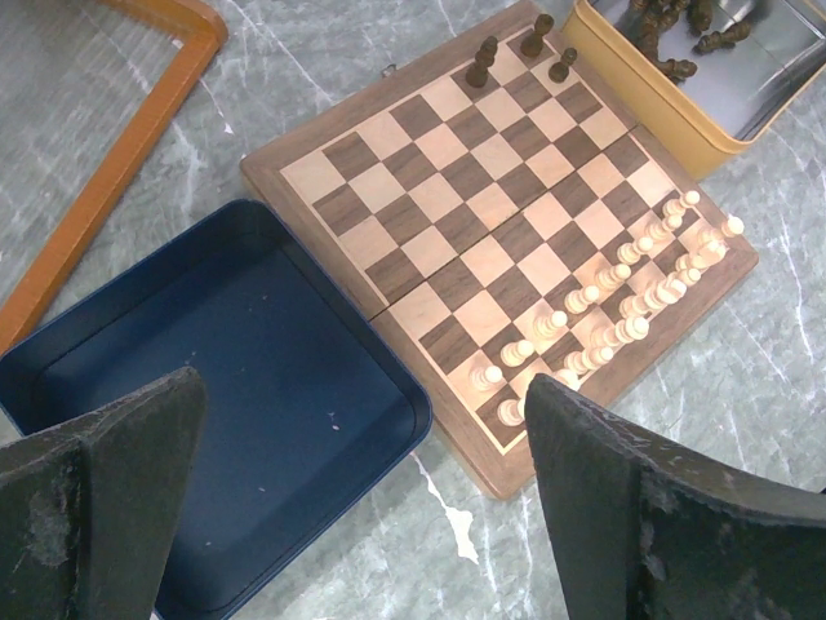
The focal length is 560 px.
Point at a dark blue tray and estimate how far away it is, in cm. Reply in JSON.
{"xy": [229, 306], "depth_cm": 37.9}
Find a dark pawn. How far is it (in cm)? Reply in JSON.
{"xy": [537, 39], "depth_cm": 44.0}
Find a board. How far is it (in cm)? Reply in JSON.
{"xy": [465, 194], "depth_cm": 40.6}
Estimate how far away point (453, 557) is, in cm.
36.2
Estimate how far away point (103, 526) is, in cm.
9.6
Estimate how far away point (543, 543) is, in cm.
37.3
